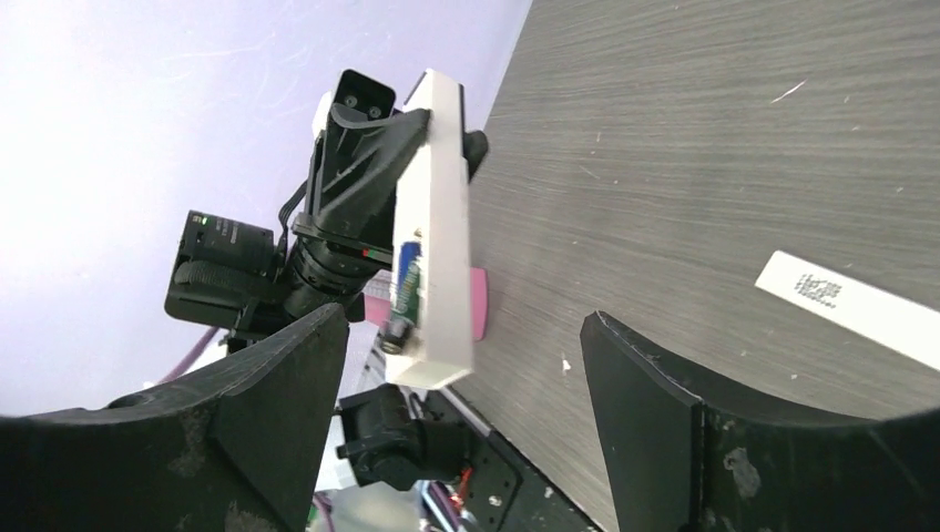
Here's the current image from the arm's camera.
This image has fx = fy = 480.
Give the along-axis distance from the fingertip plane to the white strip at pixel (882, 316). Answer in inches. 2.9
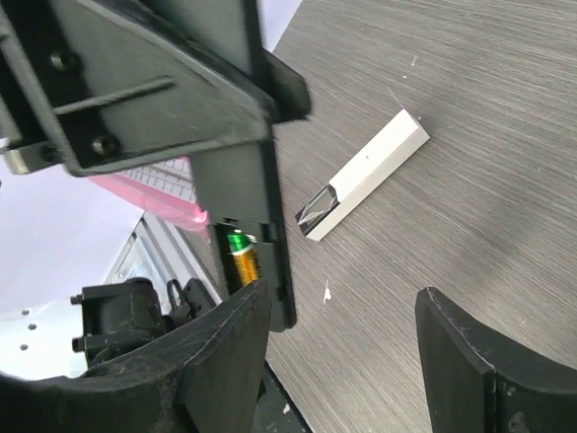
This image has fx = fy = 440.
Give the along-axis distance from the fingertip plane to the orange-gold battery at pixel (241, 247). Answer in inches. 1.1
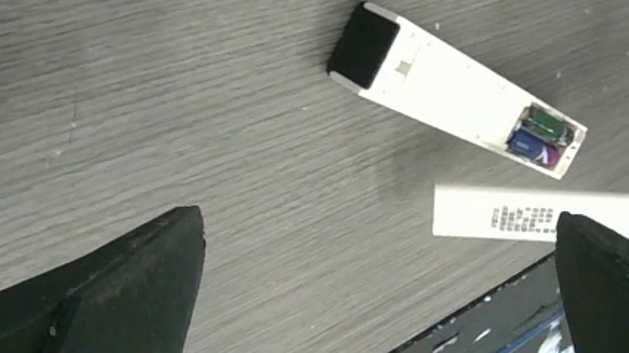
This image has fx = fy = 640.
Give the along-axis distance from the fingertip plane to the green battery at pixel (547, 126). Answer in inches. 4.4
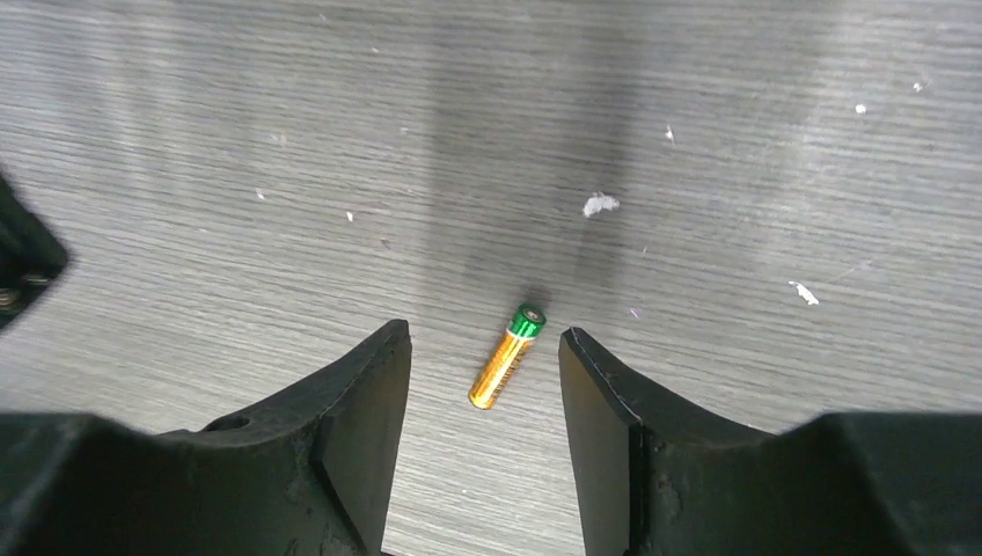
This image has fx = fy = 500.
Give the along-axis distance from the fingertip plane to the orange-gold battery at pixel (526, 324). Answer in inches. 0.5
